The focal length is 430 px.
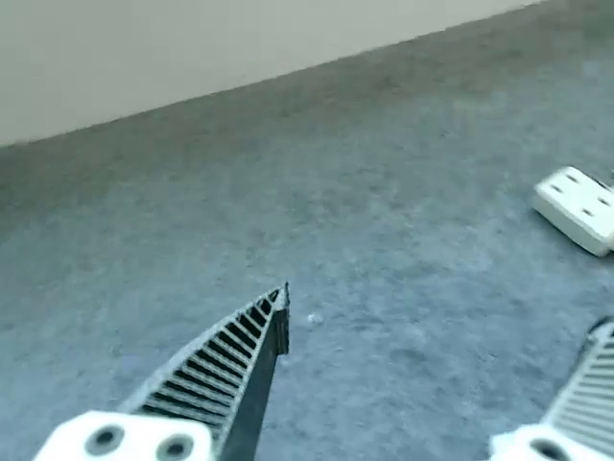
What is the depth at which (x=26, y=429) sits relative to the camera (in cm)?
27.7

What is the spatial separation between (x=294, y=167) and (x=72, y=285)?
0.652 ft

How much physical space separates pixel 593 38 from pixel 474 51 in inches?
3.82

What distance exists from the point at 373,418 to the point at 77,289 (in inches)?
9.59

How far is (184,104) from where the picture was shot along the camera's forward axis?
457mm

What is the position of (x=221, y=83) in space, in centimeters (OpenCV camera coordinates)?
(-9.3, -15.6, 46.3)

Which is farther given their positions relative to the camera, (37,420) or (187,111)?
(187,111)

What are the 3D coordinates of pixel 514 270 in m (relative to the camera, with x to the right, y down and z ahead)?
(0.127, 0.025, 0.267)

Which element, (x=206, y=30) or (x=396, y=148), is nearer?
(x=396, y=148)

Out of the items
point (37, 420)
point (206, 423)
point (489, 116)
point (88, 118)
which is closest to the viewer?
point (206, 423)

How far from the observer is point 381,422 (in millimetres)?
234

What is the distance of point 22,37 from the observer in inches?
16.65

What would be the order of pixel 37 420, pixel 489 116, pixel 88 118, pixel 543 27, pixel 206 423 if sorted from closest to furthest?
1. pixel 206 423
2. pixel 37 420
3. pixel 489 116
4. pixel 543 27
5. pixel 88 118

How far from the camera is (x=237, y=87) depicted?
455mm

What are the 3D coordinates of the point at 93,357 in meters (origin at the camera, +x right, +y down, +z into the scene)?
(-0.147, 0.087, 0.297)

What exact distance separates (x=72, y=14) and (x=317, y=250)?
32.9cm

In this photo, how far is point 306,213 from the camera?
1.084 ft

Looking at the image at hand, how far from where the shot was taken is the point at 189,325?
29.6cm

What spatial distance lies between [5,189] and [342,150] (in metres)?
0.34

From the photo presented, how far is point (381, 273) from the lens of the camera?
0.29 metres

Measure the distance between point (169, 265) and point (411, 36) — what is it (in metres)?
0.32

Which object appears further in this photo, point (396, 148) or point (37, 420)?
point (396, 148)

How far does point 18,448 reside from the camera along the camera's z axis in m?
0.27
